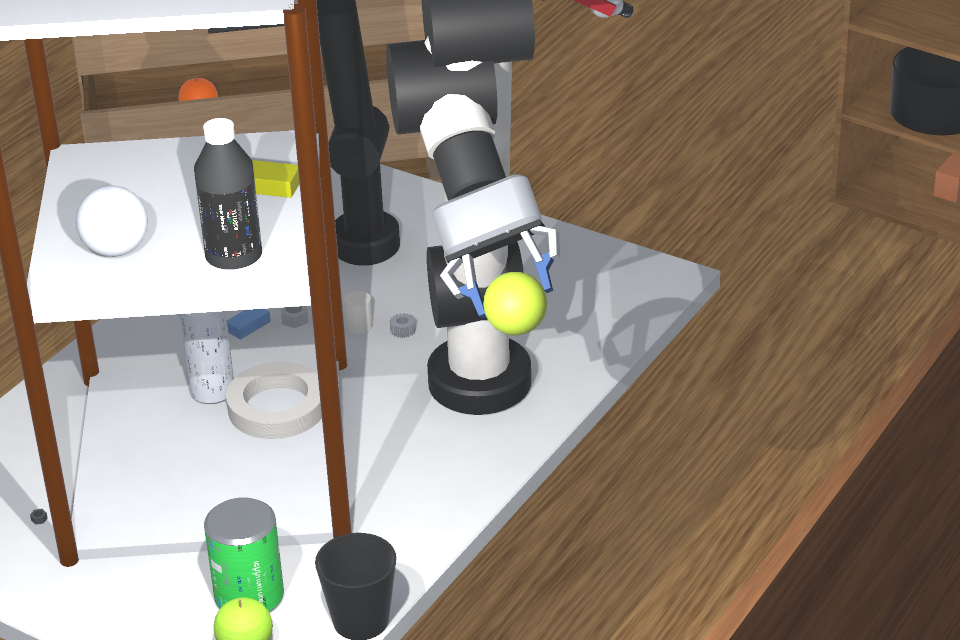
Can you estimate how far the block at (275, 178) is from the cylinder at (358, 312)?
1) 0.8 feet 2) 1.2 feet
2

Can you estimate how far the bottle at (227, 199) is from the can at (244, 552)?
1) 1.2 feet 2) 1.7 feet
1

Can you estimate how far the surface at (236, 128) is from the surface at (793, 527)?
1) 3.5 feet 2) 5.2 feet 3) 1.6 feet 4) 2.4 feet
2

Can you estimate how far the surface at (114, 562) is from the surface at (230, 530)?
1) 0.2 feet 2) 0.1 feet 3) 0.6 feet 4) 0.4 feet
3

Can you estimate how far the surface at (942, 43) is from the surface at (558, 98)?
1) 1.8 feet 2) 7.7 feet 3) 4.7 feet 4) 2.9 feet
4

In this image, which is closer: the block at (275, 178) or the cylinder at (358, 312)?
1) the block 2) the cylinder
1

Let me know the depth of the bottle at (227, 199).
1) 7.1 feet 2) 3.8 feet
1

